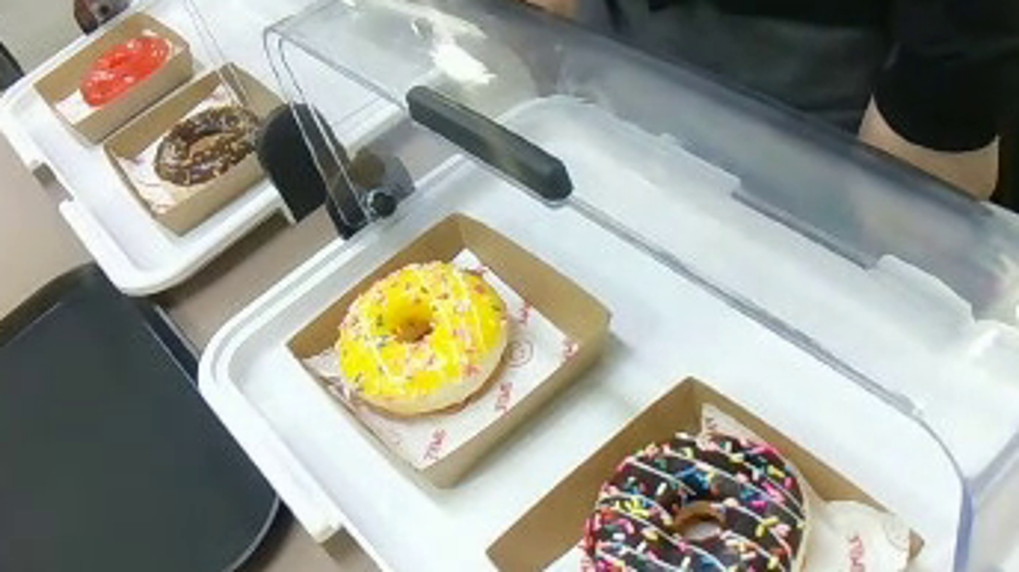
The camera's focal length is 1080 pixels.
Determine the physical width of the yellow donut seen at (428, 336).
~8.6 centimetres
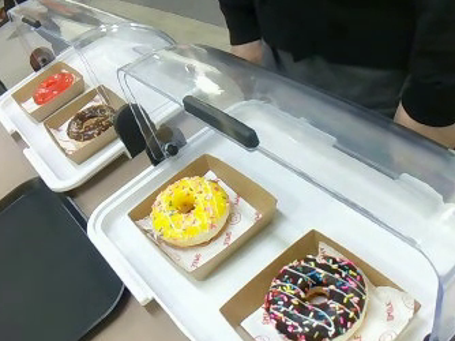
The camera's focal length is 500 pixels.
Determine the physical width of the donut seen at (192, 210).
~9.2 centimetres
